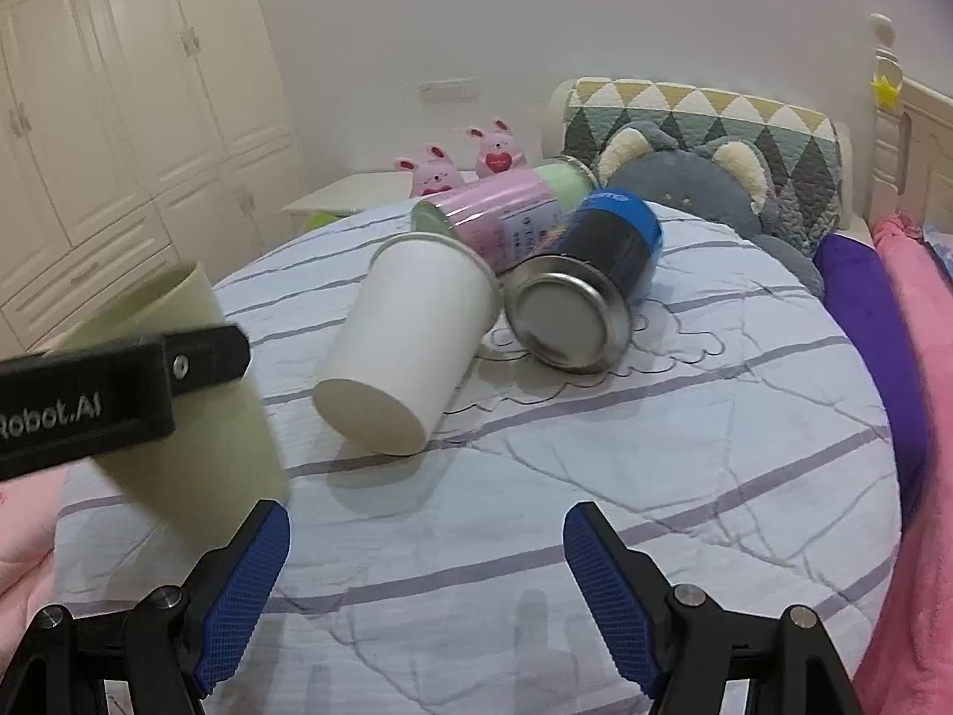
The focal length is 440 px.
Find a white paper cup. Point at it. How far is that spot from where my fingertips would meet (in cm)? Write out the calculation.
Where the fingertips would meet: at (429, 515), depth ≈ 12.9 cm
White paper cup: at (426, 305), depth ≈ 18.3 cm
Ahead = object depth − fingertip depth = 18.3 − 12.9 = 5.4 cm
Right of the fingertips ≈ -0.1 cm
Down from the fingertips ≈ -7.3 cm
Total distance = √(ahead² + right² + down²) = √(5.4² + (-0.1)² + (-7.3)²) = 9.1 cm
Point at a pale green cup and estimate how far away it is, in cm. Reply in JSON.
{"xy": [203, 477], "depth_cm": 13.5}
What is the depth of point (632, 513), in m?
0.144
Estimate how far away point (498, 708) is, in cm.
10.4
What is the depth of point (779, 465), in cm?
13.6
